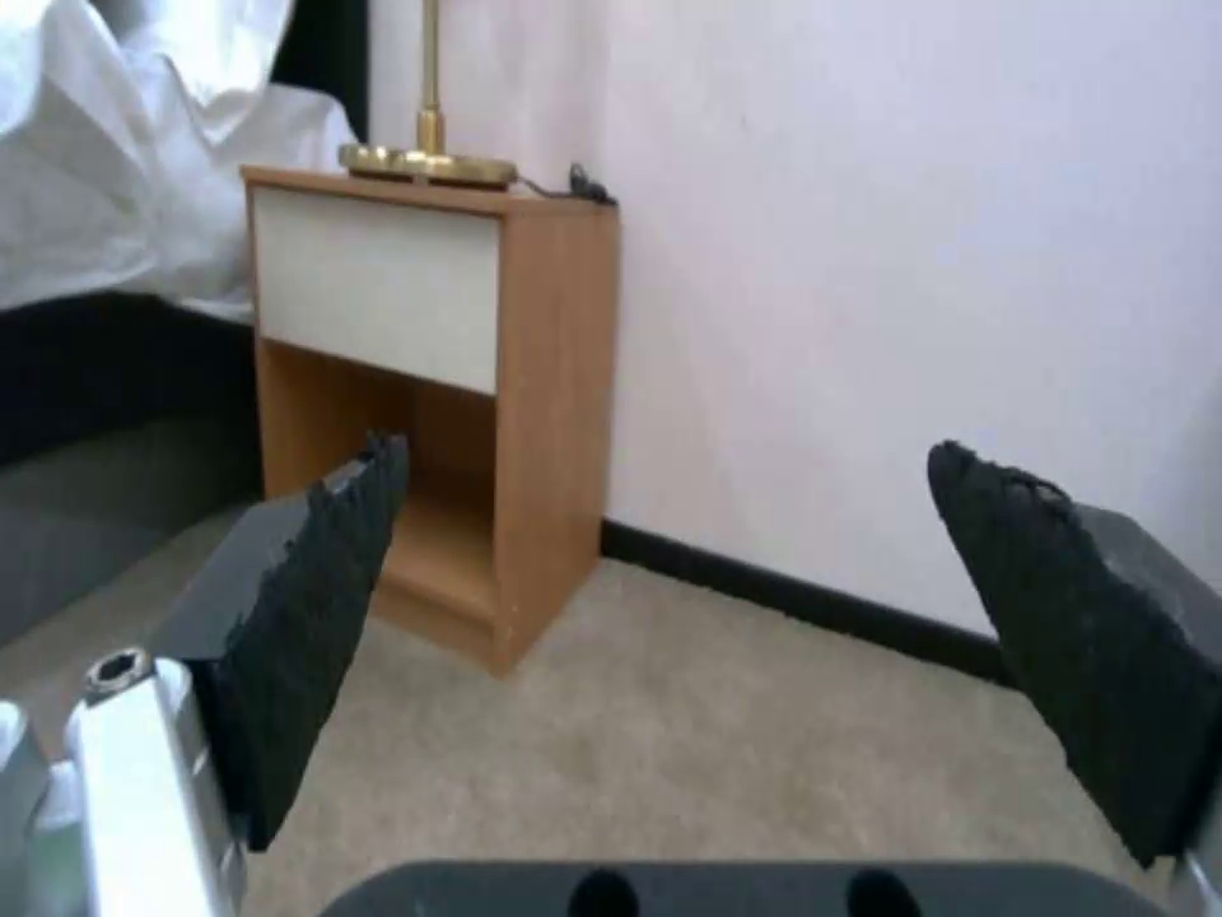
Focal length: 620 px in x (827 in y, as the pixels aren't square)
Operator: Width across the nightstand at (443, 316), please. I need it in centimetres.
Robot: about 49.7 centimetres
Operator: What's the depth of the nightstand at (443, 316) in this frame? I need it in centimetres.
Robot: about 70.4 centimetres
